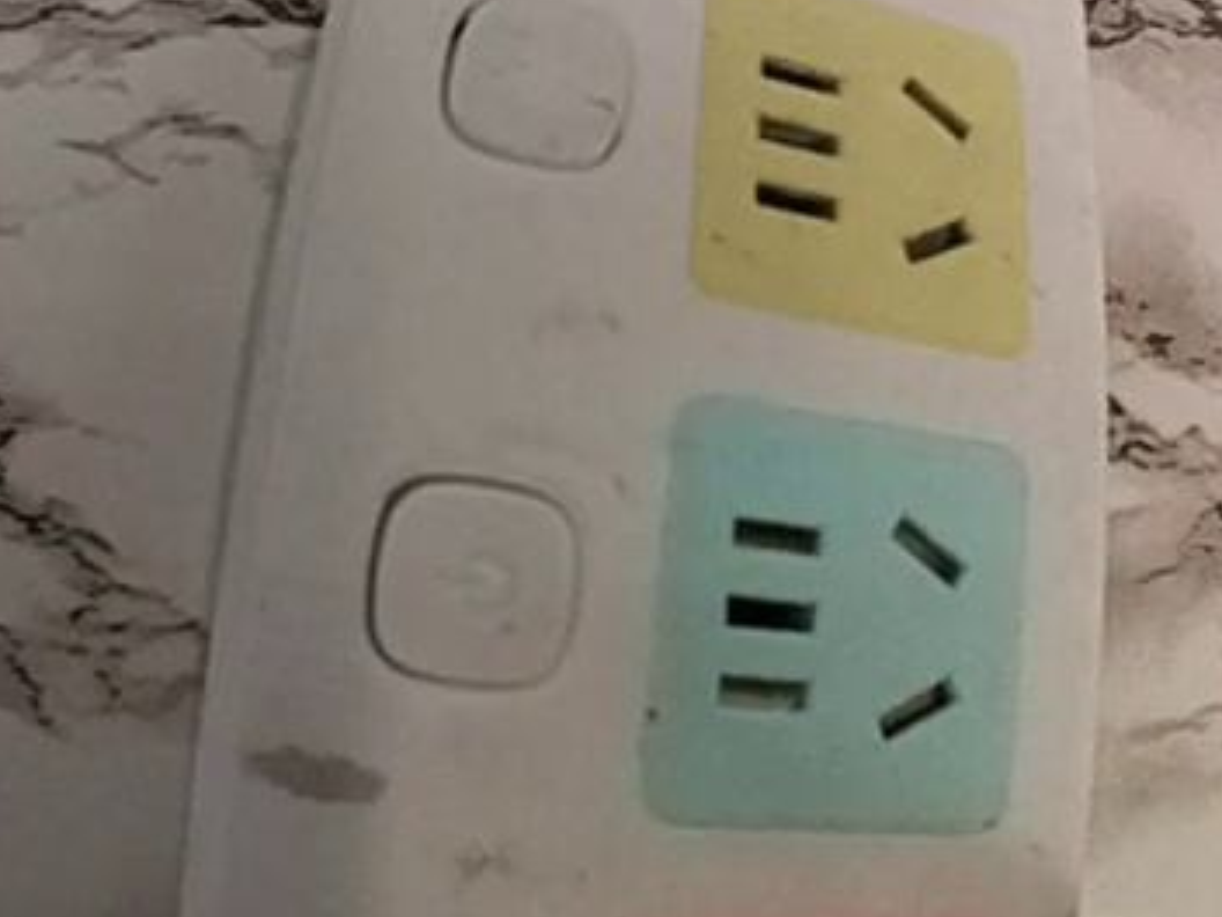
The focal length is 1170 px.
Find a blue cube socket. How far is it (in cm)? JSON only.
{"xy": [841, 560], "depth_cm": 9.2}
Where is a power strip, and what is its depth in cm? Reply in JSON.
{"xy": [650, 734], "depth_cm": 8.5}
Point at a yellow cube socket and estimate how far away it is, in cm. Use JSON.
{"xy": [859, 189], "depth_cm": 9.9}
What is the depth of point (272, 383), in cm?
8.6
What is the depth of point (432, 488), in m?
0.086
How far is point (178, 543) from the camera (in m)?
0.110
